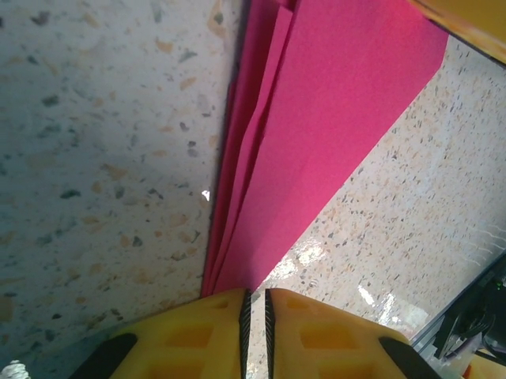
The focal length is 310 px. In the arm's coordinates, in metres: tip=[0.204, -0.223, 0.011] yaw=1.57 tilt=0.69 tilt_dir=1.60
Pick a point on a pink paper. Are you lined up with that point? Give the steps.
Pink paper: at (359, 59)
Where the gripper would land if lowered vertically: (250, 295)
Error right in the image ≈ 0.038 m
Error up in the image ≈ 0.066 m
Image right, in the arm's axes = (cos(yaw), sin(yaw)) = (cos(1.57), sin(1.57)) = (0.001, 1.000)
Image up, in the arm's axes = (-sin(yaw), cos(yaw)) = (-1.000, 0.001)
Move = error right · image right + error up · image up = 0.038 · (0.001, 1.000) + 0.066 · (-1.000, 0.001) = (-0.066, 0.038) m
Target = tip + move = (0.204, -0.223) + (-0.066, 0.038) = (0.138, -0.185) m
Distance to move = √((-0.066)² + 0.038²) = 0.076 m
Lined up (within 0.02 m)? 0.076 ≥ 0.02, so no
